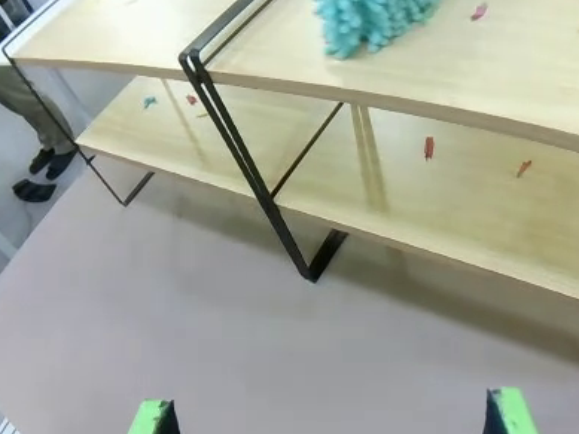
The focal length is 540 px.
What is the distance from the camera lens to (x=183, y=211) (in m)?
0.860

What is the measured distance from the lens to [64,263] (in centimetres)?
88.4

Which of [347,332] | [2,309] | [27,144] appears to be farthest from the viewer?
[27,144]

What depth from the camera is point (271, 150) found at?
63.7 cm

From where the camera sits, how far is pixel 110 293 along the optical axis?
80.2 centimetres

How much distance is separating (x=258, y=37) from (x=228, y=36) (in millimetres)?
27

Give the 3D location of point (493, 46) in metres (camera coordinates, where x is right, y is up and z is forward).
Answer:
(0.146, 0.125, 0.357)

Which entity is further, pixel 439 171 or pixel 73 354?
pixel 73 354

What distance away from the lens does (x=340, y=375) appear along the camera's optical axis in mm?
602

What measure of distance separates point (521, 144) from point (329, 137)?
218 mm

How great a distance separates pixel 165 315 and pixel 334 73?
0.475m

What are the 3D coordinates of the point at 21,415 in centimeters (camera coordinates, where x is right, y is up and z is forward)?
(-41.3, -29.4, 71.0)

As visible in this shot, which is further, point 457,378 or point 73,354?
point 73,354

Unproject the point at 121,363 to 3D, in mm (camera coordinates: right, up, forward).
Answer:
(-239, -203, 714)

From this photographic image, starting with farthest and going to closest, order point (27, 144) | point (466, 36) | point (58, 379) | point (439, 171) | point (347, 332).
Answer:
point (27, 144), point (58, 379), point (347, 332), point (439, 171), point (466, 36)

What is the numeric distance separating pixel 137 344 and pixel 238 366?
168 millimetres

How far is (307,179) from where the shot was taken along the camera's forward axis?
1.920ft

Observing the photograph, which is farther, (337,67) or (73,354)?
(73,354)

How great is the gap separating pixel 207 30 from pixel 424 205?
0.263 metres

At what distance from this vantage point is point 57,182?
2.455 meters

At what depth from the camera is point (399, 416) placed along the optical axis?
54.7 centimetres

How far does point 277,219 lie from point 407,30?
0.270m

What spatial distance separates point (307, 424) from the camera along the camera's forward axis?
1.890 feet
